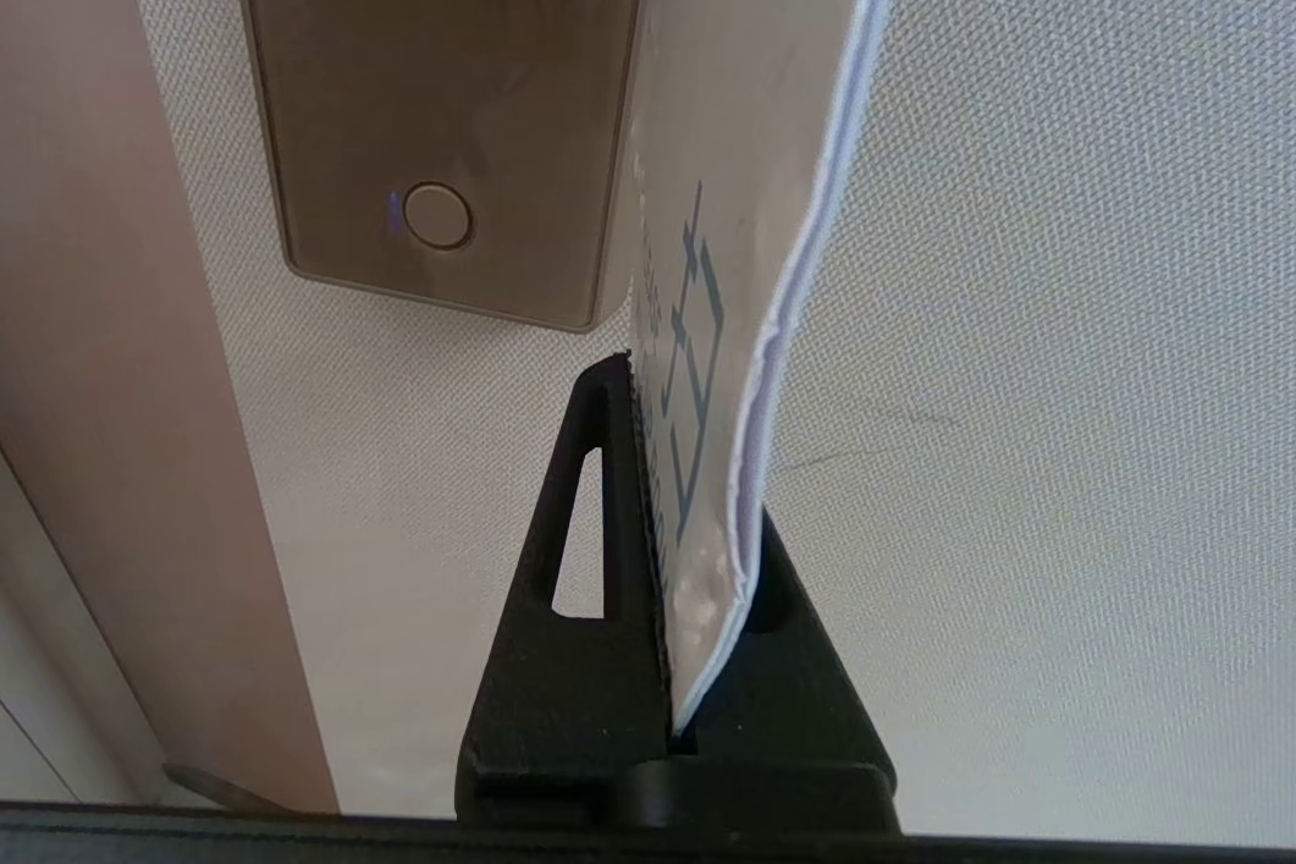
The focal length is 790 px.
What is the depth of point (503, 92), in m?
0.142
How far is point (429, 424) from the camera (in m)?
0.227
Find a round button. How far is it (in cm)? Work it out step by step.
Pixel: (436, 216)
Edge pixels: (404, 216), (472, 216)
Span in pixels = 472 - 404 = 68 px
True span ≈ 1.5 cm
Distance = focal length * true span / span in pixels = 790 * 1.5 / 68 = 17.4 cm
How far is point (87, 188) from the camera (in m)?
0.375
